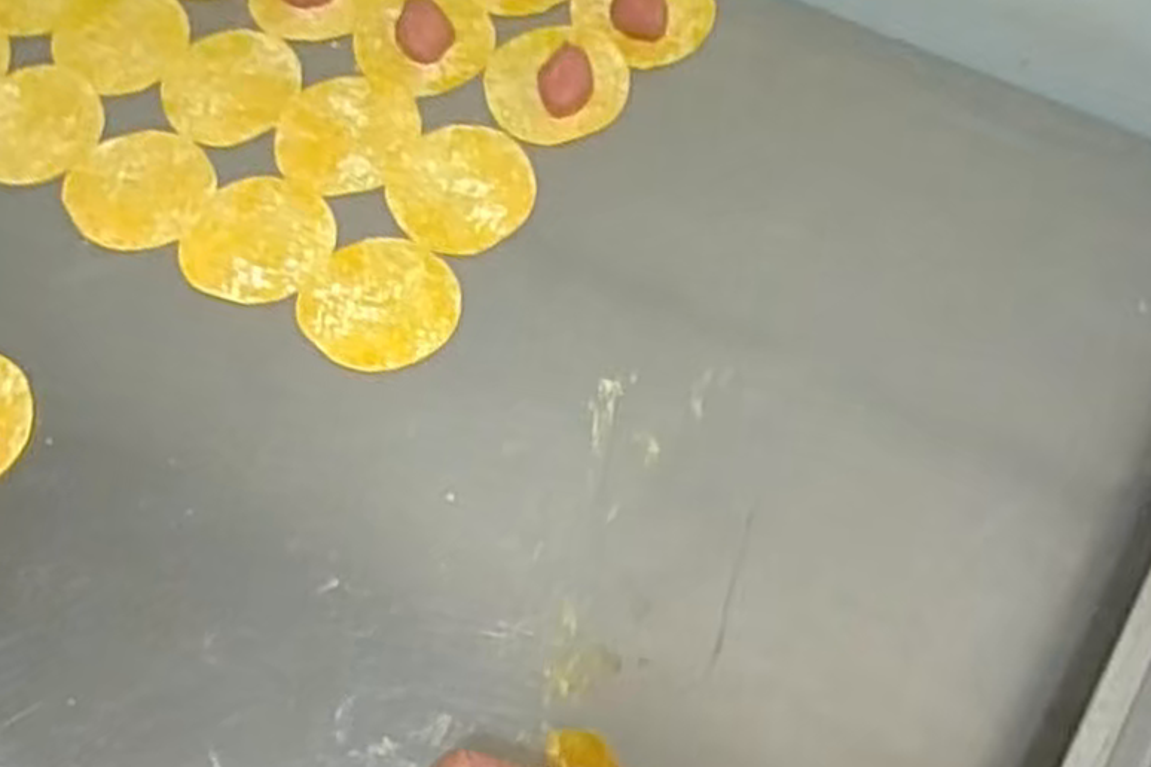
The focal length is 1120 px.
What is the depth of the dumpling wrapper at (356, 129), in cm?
64.9
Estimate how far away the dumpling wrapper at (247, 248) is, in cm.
62.4
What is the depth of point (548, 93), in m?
0.645
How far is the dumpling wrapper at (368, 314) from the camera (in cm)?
60.4
